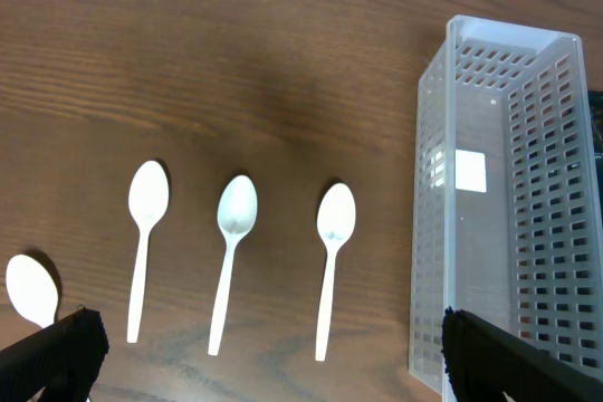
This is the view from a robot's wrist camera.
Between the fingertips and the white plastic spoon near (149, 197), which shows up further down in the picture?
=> the fingertips
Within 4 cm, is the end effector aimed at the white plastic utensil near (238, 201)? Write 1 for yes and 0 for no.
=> 0
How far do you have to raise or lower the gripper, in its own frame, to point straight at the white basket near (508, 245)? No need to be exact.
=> down: 13 cm
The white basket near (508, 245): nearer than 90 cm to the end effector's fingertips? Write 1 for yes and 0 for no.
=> 1
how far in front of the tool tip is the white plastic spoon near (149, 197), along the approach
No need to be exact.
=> 24 cm
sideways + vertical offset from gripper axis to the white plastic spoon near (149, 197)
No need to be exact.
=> left: 12 cm, then down: 8 cm
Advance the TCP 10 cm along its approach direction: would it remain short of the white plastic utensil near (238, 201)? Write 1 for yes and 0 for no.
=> 1
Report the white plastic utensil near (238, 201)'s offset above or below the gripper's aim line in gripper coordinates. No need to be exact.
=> down: 8 cm
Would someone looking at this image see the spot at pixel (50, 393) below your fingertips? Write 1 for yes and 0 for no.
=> 1
